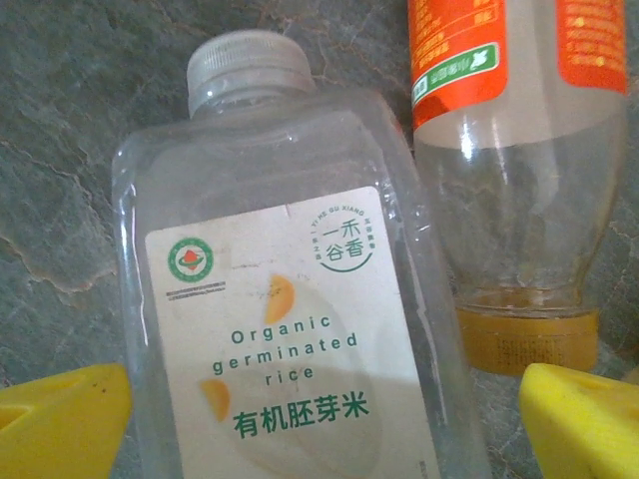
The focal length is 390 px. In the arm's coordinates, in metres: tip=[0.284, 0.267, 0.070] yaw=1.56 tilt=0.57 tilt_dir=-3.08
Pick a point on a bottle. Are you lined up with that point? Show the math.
Bottle: at (278, 249)
Going straight down, the gripper lands at: (325, 381)
Error right in the picture: about -0.012 m
Error up in the picture: about 0.032 m
Picture right, in the arm's axes = (cos(yaw), sin(yaw)) = (cos(1.56), sin(1.56)) = (0.011, 1.000)
Picture up, in the arm's axes = (-sin(yaw), cos(yaw)) = (-1.000, 0.011)
Move = error right * picture right + error up * picture up = -0.012 * (0.011, 1.000) + 0.032 * (-1.000, 0.011) = (-0.032, -0.012) m
Goal = tip + move = (0.284, 0.267) + (-0.032, -0.012) = (0.252, 0.255) m
Length of the move = sqrt((-0.032)^2 + (-0.012)^2) = 0.034 m
Lined up (within 0.02 m)? 0.034 >= 0.02, so no
